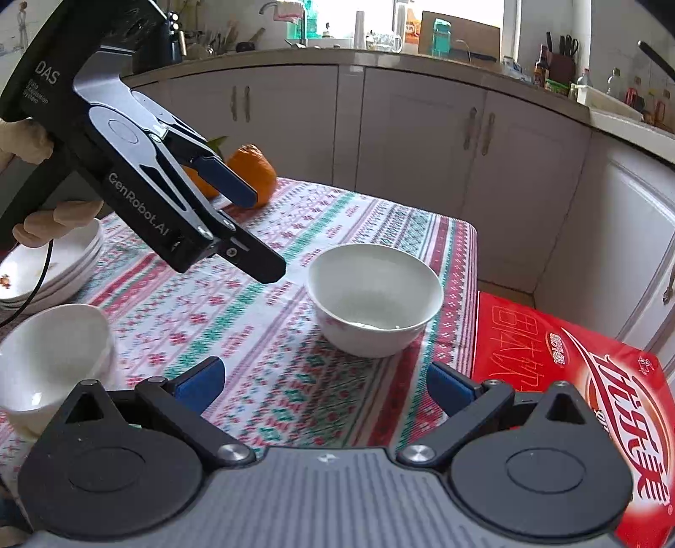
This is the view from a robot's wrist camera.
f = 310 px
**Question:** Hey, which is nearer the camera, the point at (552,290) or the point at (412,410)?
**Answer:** The point at (412,410)

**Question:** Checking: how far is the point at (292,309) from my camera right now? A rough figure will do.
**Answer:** 11 inches

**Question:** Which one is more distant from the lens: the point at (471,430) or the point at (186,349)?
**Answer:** The point at (186,349)

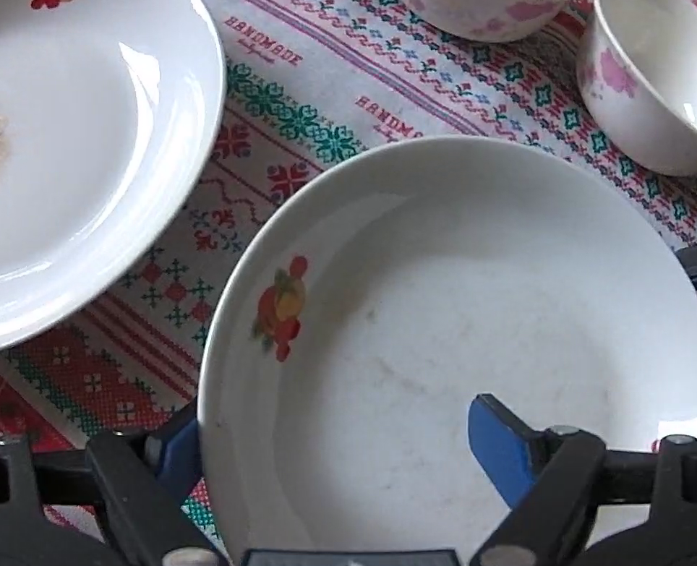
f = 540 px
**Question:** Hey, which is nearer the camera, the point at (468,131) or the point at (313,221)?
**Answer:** The point at (313,221)

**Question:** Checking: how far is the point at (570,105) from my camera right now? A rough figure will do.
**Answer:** 9 inches

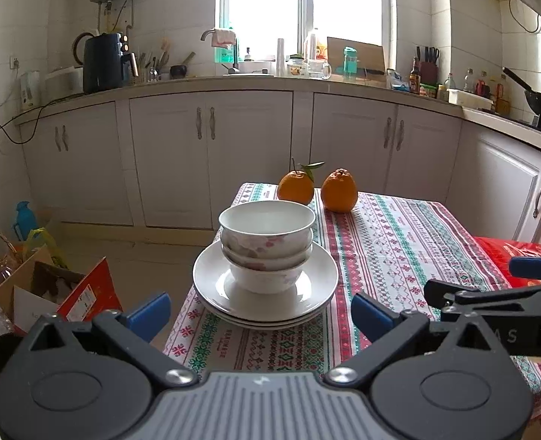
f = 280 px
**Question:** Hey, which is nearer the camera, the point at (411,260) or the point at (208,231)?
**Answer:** The point at (411,260)

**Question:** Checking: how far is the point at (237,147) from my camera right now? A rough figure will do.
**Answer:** 47 inches

